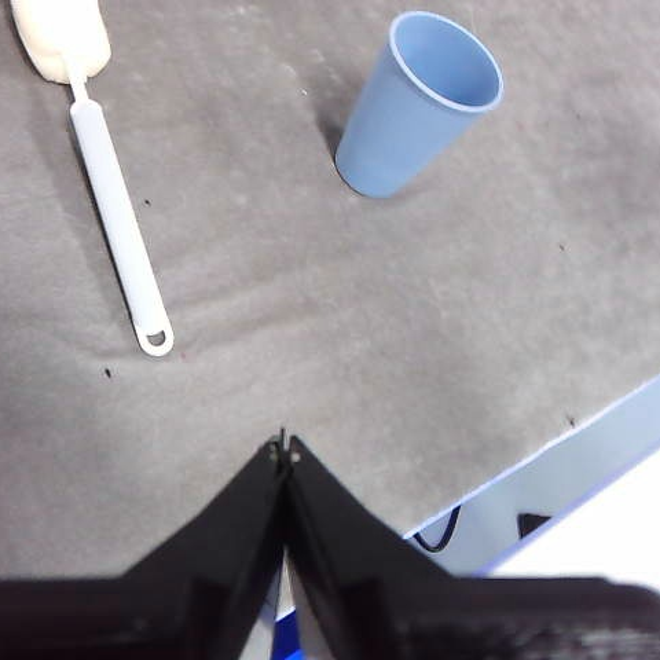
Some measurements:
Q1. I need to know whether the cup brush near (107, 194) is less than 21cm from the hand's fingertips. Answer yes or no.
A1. no

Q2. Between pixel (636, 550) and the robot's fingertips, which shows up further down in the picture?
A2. pixel (636, 550)

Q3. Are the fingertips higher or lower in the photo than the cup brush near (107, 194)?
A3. lower

